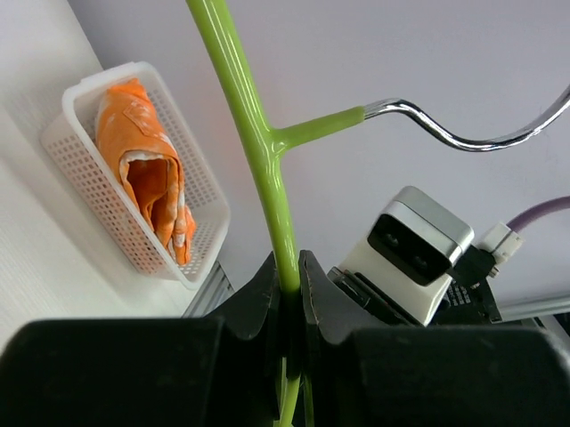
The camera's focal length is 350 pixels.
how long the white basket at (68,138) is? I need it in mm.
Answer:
About 351 millimeters, I think.
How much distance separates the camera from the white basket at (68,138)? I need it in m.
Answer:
I'd say 0.453 meters.
